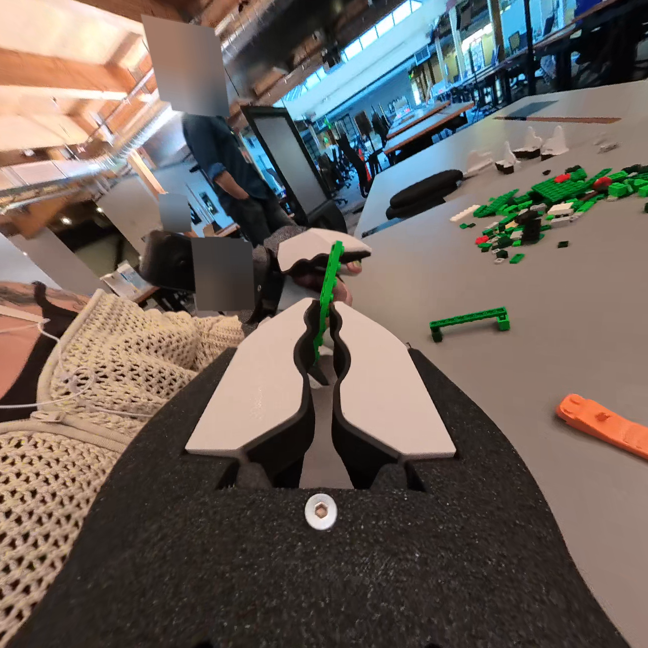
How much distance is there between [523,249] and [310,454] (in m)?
0.323

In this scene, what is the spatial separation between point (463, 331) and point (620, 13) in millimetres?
3607

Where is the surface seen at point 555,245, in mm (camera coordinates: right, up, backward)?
(250, 85, -295)

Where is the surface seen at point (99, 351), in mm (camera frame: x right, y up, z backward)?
(-230, -29, -279)

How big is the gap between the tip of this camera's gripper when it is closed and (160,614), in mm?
119

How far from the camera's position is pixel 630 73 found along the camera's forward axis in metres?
2.626

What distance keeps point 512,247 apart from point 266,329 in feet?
1.139

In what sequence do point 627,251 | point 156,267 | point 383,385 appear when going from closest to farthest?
point 383,385, point 156,267, point 627,251

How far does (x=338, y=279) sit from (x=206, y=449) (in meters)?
0.201

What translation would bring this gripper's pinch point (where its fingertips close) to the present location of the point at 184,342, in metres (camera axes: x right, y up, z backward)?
(-0.186, -0.035, -0.219)

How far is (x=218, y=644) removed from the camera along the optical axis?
0.036 m

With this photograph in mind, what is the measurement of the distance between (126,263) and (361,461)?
2.535 m

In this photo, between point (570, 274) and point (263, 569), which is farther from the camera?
point (570, 274)

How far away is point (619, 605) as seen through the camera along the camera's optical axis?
0.106 metres

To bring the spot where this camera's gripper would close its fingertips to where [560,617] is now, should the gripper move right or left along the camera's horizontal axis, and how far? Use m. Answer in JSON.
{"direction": "right", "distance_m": 0.033}

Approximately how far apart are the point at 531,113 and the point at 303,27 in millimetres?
4755

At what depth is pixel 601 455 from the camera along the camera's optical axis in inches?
5.63

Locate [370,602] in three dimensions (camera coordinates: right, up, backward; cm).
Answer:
(0.7, -4.1, -4.0)

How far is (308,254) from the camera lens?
18.8cm

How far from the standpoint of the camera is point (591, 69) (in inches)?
113.13

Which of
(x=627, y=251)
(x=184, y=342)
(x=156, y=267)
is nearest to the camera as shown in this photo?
(x=156, y=267)

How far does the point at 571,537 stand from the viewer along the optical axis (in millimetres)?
126

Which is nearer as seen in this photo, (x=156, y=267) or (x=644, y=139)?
(x=156, y=267)

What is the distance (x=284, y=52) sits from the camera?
4.202m

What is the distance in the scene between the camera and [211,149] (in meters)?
1.600

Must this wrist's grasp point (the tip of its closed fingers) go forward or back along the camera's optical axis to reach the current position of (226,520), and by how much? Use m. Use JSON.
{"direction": "back", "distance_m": 0.095}

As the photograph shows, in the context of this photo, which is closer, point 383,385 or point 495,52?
point 383,385
